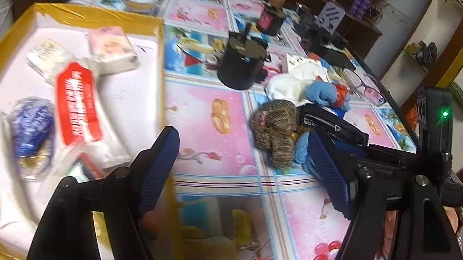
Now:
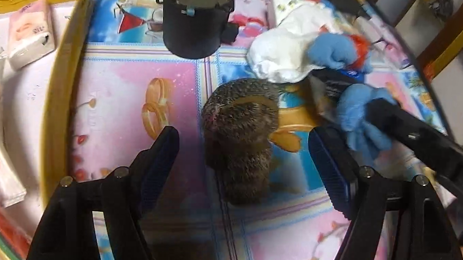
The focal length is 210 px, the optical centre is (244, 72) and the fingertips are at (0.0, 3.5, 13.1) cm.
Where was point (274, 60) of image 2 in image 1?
[282, 92]
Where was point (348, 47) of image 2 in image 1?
[332, 91]
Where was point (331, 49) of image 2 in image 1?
[320, 91]
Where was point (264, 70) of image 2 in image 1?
[275, 97]
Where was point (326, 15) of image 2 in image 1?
[321, 68]
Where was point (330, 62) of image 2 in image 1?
[318, 100]
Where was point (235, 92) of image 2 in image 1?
[274, 105]
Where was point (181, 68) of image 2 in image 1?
[232, 94]
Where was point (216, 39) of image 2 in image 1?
[253, 79]
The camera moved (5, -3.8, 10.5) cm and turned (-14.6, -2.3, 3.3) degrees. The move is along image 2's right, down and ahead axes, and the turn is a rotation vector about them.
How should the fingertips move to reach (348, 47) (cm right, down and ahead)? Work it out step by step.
In image 1: (332, 91)
Lens distortion: too large to triangulate
Depth ≈ 17.2 cm
Right of the camera ≈ 9.4 cm
Down from the camera ≈ -2.3 cm
From the fingertips = (right, down, depth) − fingertips = (9.4, -2.3, 17.2) − (0.0, 3.5, 13.1) = (9.4, -5.8, 4.1) cm
Between the fingers? no
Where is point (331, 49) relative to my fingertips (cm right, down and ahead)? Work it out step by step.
In image 1: (320, 91)
Lens distortion: too large to triangulate
Depth ≈ 16.9 cm
Right of the camera ≈ 7.5 cm
Down from the camera ≈ -2.0 cm
From the fingertips = (right, down, depth) − fingertips = (7.5, -2.0, 16.9) − (0.0, 3.5, 13.1) = (7.5, -5.5, 3.8) cm
Between the fingers? no
